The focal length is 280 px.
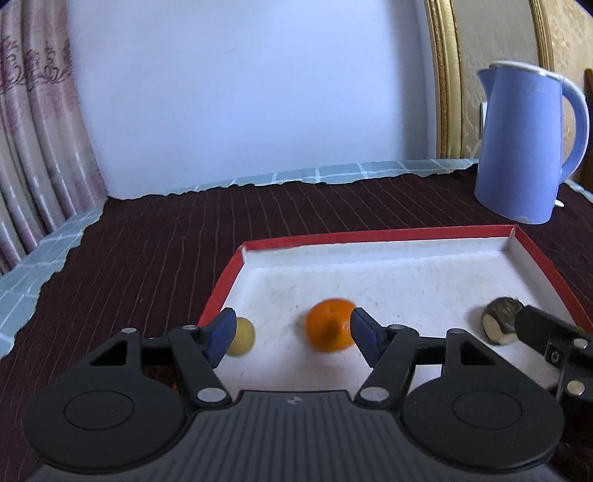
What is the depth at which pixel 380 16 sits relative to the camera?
53.1cm

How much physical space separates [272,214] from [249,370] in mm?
260

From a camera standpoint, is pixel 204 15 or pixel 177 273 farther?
pixel 204 15

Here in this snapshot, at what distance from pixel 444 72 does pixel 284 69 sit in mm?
433

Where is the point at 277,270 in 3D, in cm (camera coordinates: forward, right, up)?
(29.3, -1.8, -2.6)

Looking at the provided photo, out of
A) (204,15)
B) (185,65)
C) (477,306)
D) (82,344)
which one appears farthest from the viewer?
(185,65)

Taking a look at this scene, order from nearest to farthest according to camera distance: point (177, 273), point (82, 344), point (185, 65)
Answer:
point (82, 344)
point (177, 273)
point (185, 65)

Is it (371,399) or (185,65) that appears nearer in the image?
(371,399)

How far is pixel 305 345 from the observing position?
0.213 metres

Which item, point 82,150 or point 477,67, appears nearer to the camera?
point 477,67

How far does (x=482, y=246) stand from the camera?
25.9 centimetres

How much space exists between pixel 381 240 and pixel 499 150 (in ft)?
0.813

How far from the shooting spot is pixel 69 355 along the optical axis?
0.700 ft

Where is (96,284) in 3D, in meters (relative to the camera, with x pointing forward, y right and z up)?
(0.320, -0.282, -0.055)

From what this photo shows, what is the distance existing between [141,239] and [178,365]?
0.407 m

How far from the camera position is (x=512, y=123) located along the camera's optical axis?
26.6 cm

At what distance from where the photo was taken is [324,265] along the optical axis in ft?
0.944

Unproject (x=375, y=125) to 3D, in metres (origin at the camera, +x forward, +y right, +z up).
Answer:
(0.721, 0.236, 0.348)

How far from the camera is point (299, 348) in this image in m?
0.211

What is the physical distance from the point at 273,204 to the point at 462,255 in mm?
291

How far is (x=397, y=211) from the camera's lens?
0.375m

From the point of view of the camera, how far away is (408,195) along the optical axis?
1.347 feet

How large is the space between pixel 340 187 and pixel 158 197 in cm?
40.8
